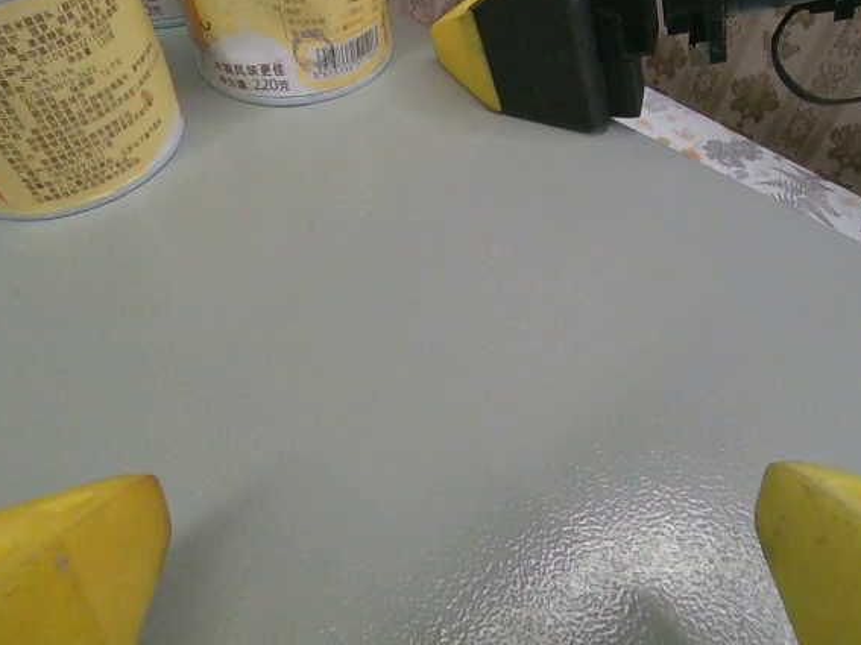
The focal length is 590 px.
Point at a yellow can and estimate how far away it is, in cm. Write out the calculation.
Location: (284, 6)
Edges: (182, 10), (386, 10)
Apparent size = 386 - 182 = 204 px
Real size ≈ 6.7 cm
Depth = focal length × real size / apparent size = 590 × 6.7 / 204 = 19.4 cm
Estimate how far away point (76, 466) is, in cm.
12.4
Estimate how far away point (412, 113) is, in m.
0.205
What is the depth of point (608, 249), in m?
0.168
